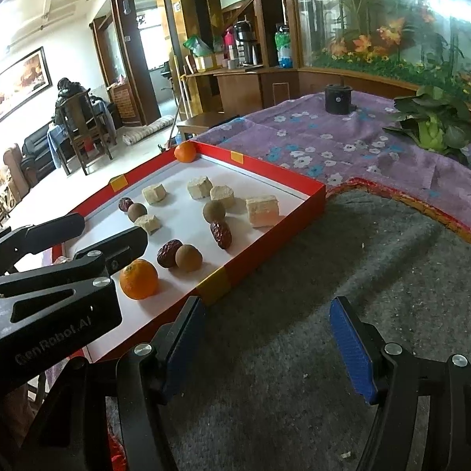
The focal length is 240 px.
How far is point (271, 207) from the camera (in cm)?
21.2
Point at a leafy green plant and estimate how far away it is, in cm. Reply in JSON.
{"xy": [432, 117], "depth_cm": 28.5}
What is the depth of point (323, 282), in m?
0.18
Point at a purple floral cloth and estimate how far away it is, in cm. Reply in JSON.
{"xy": [271, 131], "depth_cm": 41.2}
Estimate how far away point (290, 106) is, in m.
0.50
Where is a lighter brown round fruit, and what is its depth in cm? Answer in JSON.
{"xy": [188, 257], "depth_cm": 18.7}
